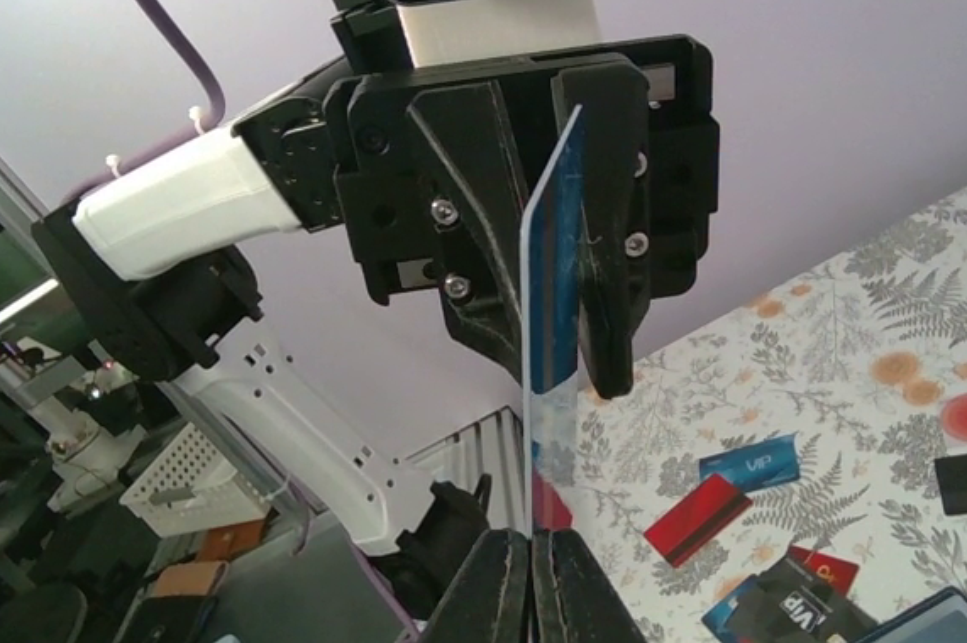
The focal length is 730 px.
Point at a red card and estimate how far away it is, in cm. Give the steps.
Position in the image: (830, 567)
Edge pixels: (788, 548), (852, 580)
Apparent size = √((852 - 788)² + (580 - 548)²) = 72 px
Real size ≈ 4.9 cm
Depth = focal length × real size / apparent size = 730 × 4.9 / 72 = 49.7 cm
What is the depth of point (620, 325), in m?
0.128
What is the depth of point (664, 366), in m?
0.806
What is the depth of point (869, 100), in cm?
77.5
